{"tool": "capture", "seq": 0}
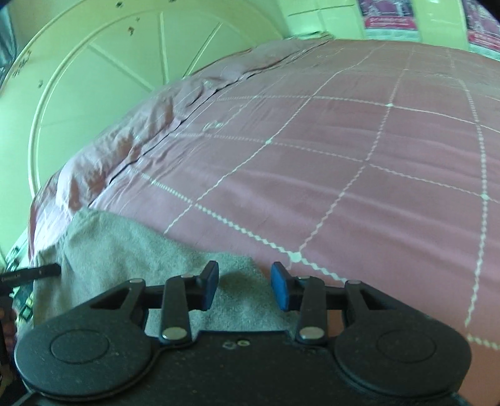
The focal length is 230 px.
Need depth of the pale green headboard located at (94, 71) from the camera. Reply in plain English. Seen from the camera, the pale green headboard located at (94, 71) lies at a depth of 66.4 centimetres.
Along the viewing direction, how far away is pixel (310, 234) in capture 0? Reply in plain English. Seen from the camera, pixel (310, 234) in capture 0 lies at a depth of 21.3 centimetres.
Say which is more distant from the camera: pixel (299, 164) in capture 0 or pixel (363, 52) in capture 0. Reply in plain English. Between pixel (299, 164) in capture 0 and pixel (363, 52) in capture 0, the more distant from the lens is pixel (363, 52) in capture 0.
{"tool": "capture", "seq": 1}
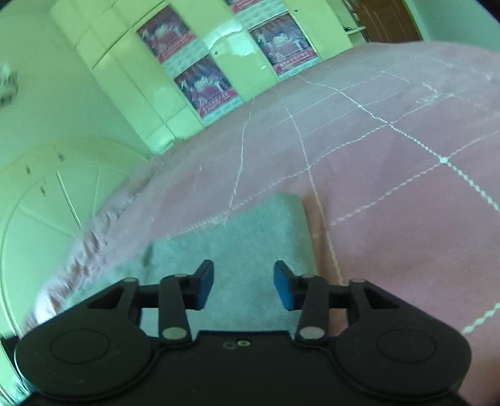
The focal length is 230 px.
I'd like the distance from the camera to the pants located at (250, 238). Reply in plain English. Looking through the camera, the pants located at (250, 238) is about 25.6 centimetres away.
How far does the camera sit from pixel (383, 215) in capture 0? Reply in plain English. Pixel (383, 215) in capture 0 is at a depth of 19.8 centimetres.
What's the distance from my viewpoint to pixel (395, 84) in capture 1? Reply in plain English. Looking through the camera, pixel (395, 84) in capture 1 is about 37.9 centimetres away.
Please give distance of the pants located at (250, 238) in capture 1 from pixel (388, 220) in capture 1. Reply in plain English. The distance from the pants located at (250, 238) in capture 1 to pixel (388, 220) in capture 1 is 14.4 centimetres.
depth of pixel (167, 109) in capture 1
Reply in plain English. The distance between the lens and pixel (167, 109) in capture 1 is 187.4 centimetres.
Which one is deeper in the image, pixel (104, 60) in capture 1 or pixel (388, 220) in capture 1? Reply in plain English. Of pixel (388, 220) in capture 1 and pixel (104, 60) in capture 1, the one with the larger depth is pixel (104, 60) in capture 1.
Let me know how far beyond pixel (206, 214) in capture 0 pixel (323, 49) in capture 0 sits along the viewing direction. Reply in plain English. The distance from the camera to pixel (323, 49) in capture 0 exceeds that to pixel (206, 214) in capture 0 by 51.2 centimetres.
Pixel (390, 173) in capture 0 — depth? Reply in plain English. The distance between the lens and pixel (390, 173) in capture 0 is 22.6 centimetres.
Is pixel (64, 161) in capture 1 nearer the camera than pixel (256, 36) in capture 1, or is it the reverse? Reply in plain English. From the camera's viewpoint, the closer of pixel (64, 161) in capture 1 and pixel (256, 36) in capture 1 is pixel (64, 161) in capture 1.
